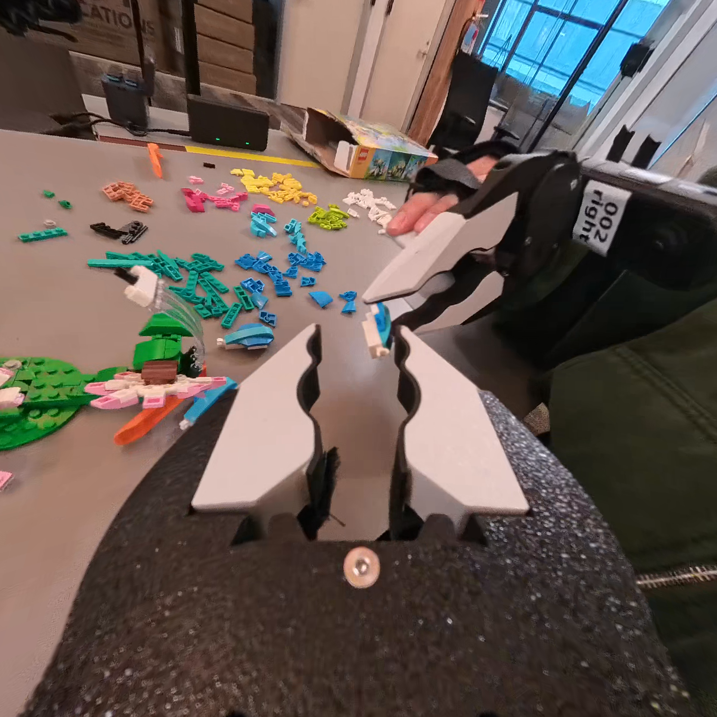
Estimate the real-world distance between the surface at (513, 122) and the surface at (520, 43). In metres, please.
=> ~1.013 meters
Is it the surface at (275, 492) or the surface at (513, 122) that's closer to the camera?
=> the surface at (275, 492)
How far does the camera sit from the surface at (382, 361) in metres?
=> ~0.301 meters
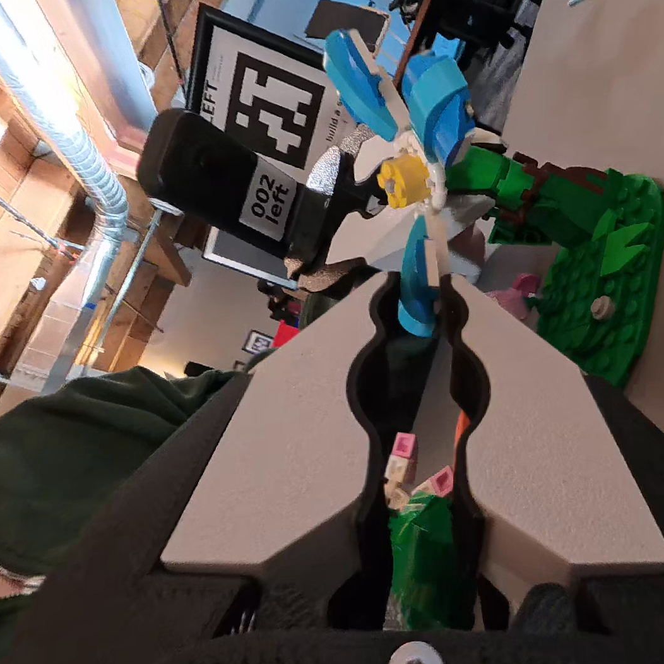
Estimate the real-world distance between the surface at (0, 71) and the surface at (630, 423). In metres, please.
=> ~3.754 meters
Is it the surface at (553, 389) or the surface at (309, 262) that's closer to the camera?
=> the surface at (553, 389)
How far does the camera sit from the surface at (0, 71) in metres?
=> ~3.070 meters
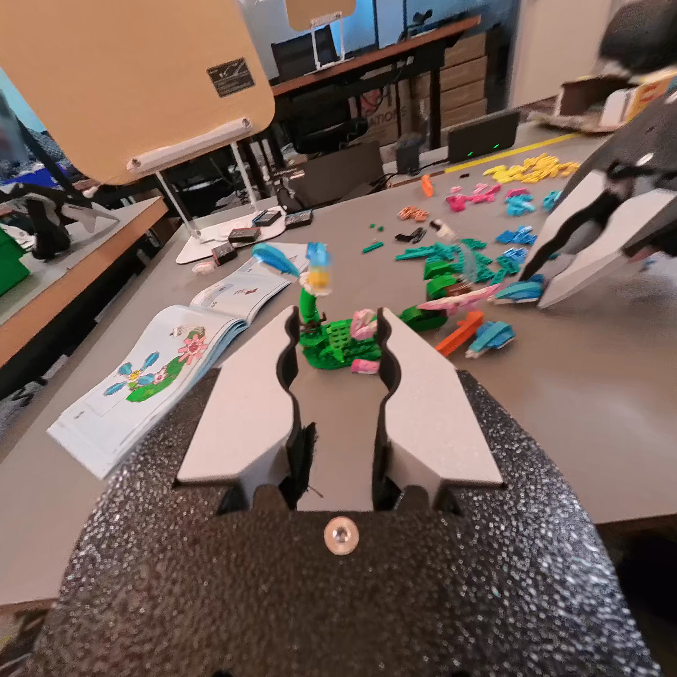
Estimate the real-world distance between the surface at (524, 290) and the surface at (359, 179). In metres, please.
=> ~0.513 meters
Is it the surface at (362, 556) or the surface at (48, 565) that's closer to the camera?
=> the surface at (362, 556)
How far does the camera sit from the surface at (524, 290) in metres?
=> ~0.262 meters
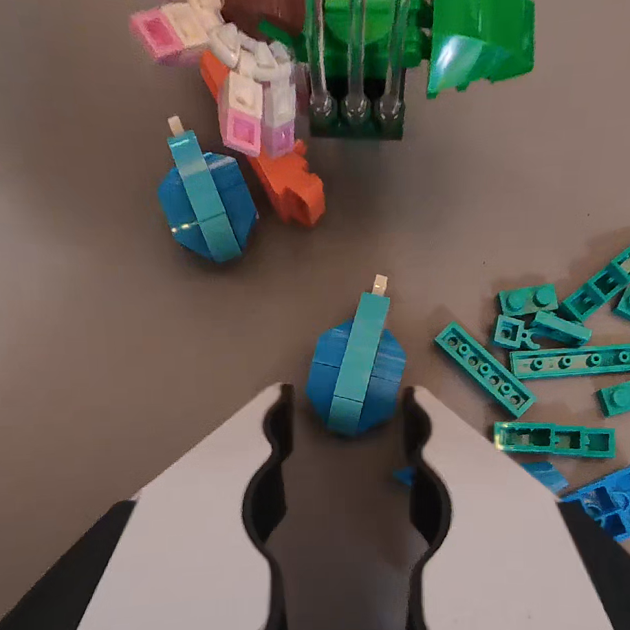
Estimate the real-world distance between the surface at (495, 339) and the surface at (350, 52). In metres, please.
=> ~0.077 meters
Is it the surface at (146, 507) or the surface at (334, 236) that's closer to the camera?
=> the surface at (146, 507)
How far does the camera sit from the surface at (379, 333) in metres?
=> ~0.148 meters
